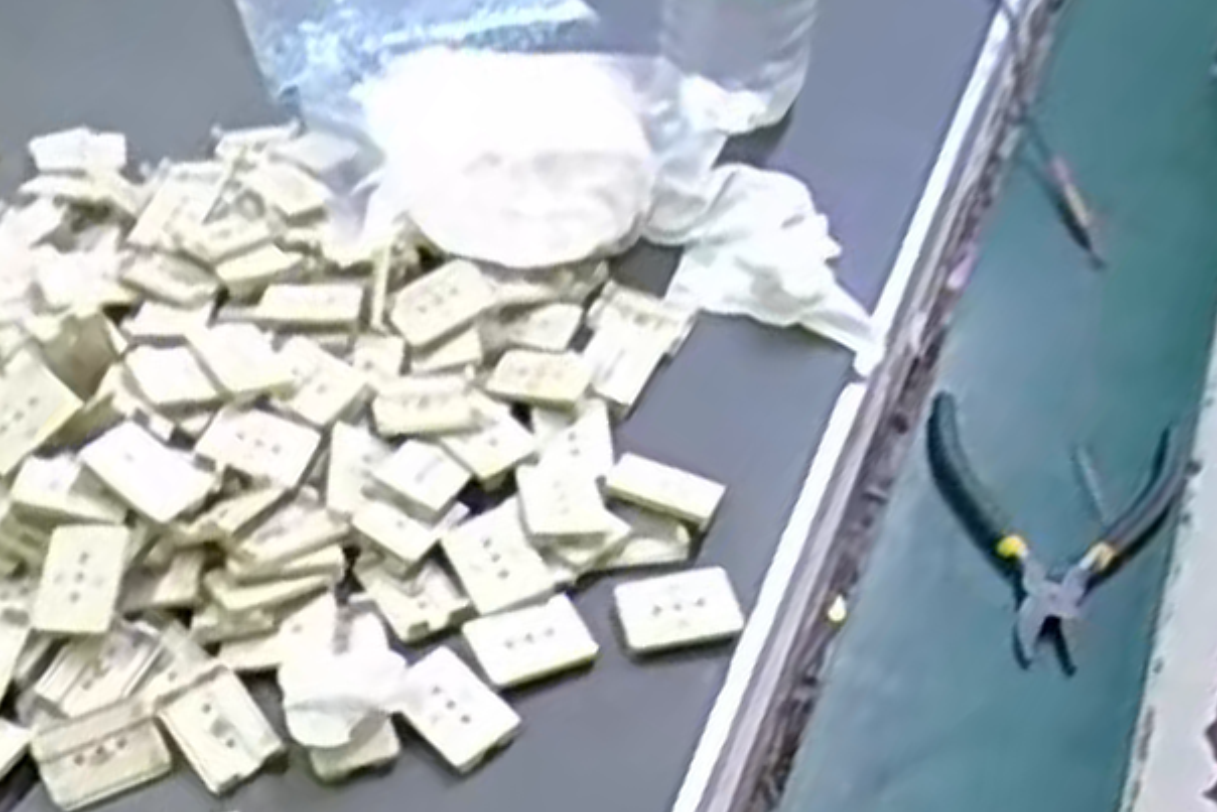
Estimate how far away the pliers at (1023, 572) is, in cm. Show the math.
Edges: (940, 391), (1071, 673)
Real size across the view ≈ 11.5 cm
Size in the image = √((1071 − 940)² + (673 − 391)²) = 311 px
Focal length ≈ 1570 px
Distance from the camera = focal length × real size ÷ size in the image = 1570 × 11.5 ÷ 311 = 58.1 cm
